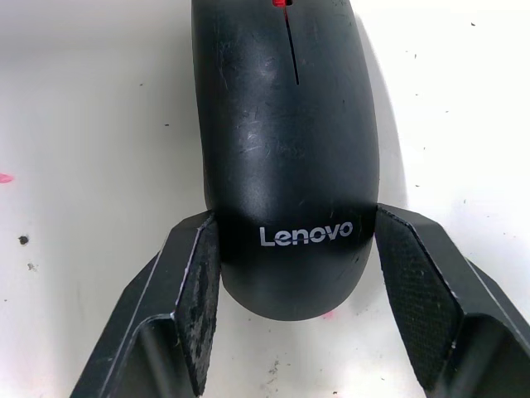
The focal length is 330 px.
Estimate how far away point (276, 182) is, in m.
0.09
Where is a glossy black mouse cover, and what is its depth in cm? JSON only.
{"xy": [286, 104], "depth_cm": 8.8}
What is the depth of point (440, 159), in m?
0.13
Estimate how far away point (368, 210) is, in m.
0.09
